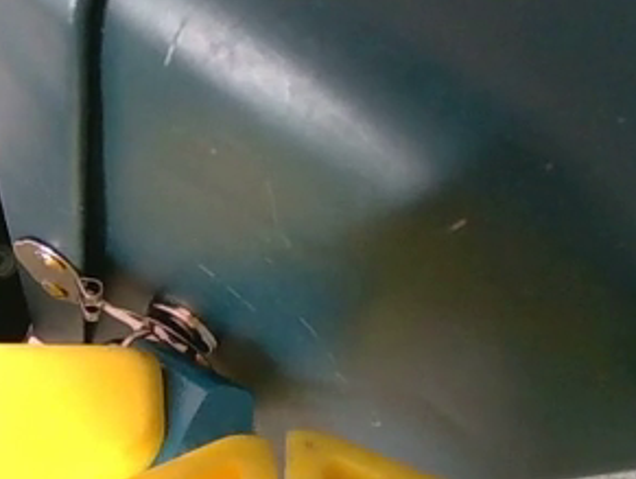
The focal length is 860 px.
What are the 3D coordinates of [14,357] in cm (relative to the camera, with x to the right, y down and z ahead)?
(-4.1, 1.6, 11.5)

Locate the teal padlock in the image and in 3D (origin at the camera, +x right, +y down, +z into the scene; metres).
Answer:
[208,401], at (-0.014, 0.020, 0.111)

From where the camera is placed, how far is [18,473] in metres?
0.108

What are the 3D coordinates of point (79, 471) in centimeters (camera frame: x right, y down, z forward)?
(-3.0, 2.9, 10.9)

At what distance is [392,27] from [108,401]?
0.072 meters

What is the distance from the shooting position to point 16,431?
4.35 inches

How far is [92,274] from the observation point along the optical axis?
0.115 meters

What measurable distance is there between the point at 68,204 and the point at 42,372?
2.8 centimetres

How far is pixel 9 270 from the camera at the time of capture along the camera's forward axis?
19.8 cm

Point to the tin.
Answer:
(497, 7)

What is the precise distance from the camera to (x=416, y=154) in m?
0.062

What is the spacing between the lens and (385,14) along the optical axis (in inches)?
2.35

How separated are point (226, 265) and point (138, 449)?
0.033m

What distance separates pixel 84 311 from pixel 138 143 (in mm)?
57

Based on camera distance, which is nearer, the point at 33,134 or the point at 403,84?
the point at 403,84

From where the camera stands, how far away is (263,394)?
0.396 ft

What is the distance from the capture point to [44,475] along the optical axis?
0.355 ft
